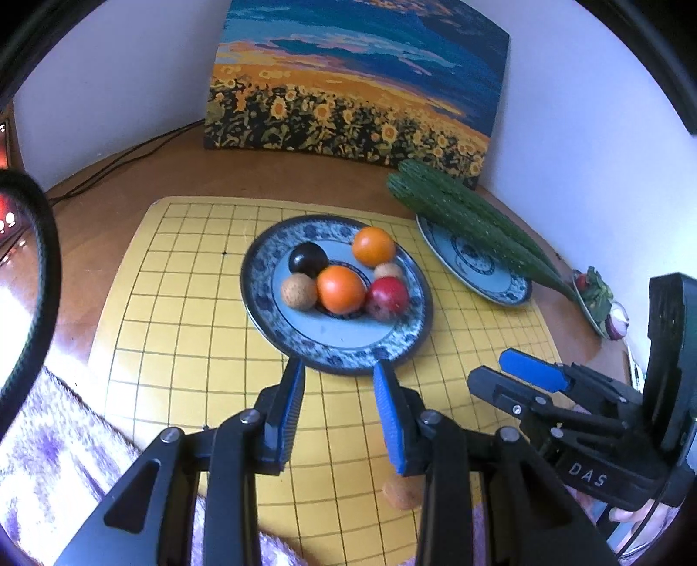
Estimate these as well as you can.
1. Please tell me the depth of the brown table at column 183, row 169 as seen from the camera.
Depth: 26.2 centimeters.
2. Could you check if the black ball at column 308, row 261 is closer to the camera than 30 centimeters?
Yep.
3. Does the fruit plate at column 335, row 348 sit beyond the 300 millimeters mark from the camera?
Nope.
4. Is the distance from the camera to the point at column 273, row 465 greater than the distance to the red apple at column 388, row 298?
Nope.
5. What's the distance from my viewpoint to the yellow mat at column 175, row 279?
I'd estimate 17.3 centimeters.
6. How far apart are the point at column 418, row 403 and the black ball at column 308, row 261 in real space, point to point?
About 12.5 centimeters apart.
